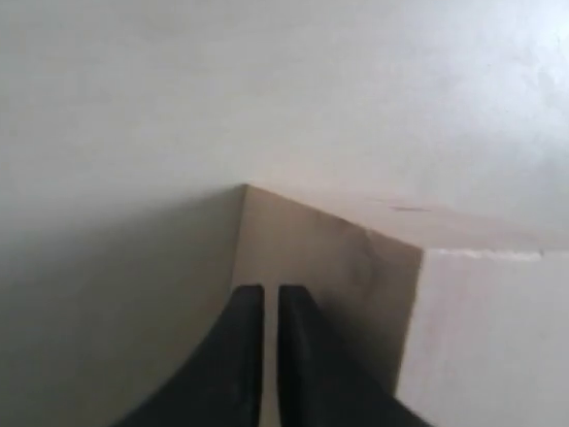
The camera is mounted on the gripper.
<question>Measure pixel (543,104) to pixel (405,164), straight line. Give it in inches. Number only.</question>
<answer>3.2</answer>
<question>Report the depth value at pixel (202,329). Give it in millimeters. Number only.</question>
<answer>165</answer>
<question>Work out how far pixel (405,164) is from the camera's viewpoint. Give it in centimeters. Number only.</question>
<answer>19.3</answer>
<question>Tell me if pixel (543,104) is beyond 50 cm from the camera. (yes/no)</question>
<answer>No</answer>
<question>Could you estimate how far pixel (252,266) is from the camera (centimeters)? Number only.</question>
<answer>15.2</answer>
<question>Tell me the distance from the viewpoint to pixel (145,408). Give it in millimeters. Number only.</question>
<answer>70</answer>
